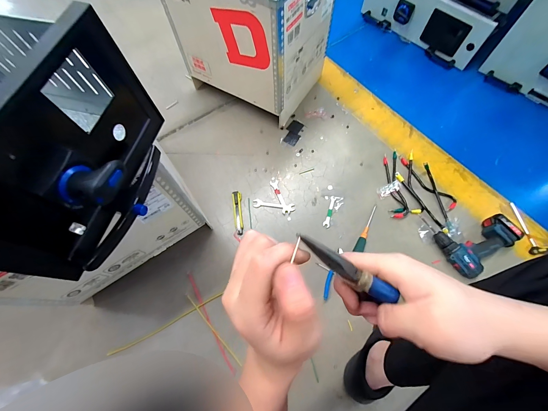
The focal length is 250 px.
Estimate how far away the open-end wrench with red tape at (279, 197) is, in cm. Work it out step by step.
Edge pixels: (272, 178), (287, 214)
True size across the line of sight ~ 14.1 cm
Size in the image = sqrt((287 - 272)**2 + (214 - 178)**2) = 39 px
Depth = focal length * true size / size in the image = 250 * 14.1 / 39 = 90.4 cm
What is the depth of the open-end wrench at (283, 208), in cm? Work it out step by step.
Edge pixels: (252, 203), (295, 209)
True size across the line of sight ~ 15.3 cm
Size in the image = sqrt((295 - 252)**2 + (209 - 203)**2) = 43 px
Depth = focal length * true size / size in the image = 250 * 15.3 / 43 = 89.0 cm
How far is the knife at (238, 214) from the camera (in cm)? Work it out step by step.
Edge pixels: (236, 190), (239, 238)
True size across the line of sight ~ 16.5 cm
Size in the image = sqrt((239 - 236)**2 + (238 - 190)**2) = 48 px
Depth = focal length * true size / size in the image = 250 * 16.5 / 48 = 85.9 cm
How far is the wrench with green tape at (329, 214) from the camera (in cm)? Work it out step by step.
Edge pixels: (334, 197), (325, 228)
True size across the line of sight ~ 11.3 cm
Size in the image = sqrt((334 - 325)**2 + (228 - 197)**2) = 32 px
Depth = focal length * true size / size in the image = 250 * 11.3 / 32 = 88.3 cm
